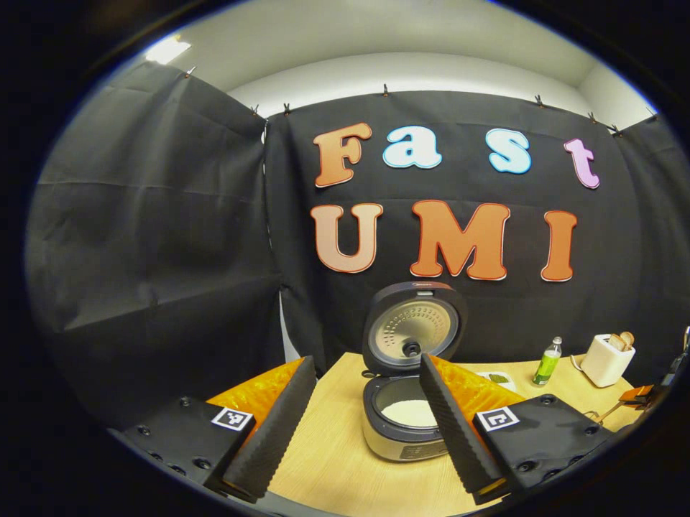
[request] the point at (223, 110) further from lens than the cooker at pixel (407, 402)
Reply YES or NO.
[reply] YES
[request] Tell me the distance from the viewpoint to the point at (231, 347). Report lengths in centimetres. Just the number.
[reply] 79.6
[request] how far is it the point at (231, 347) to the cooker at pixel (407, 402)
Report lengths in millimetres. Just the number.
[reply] 714
